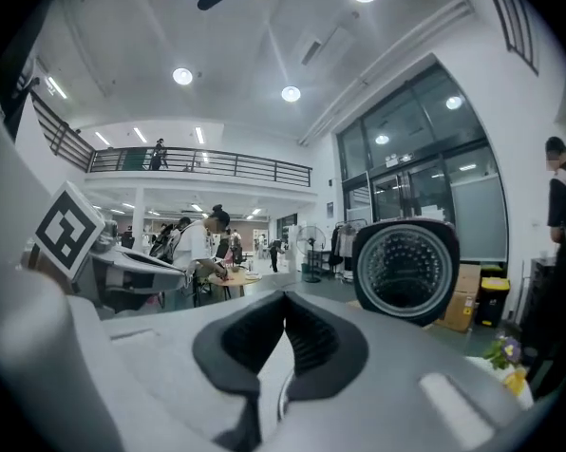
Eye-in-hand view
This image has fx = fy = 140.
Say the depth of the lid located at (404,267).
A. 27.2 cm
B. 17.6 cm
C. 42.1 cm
A
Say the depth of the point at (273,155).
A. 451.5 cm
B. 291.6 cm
A
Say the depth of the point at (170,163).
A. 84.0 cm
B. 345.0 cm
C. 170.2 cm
B
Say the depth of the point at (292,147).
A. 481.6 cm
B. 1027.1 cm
A
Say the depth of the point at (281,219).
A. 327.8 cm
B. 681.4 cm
B
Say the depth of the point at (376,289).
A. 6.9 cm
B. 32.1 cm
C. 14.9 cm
B
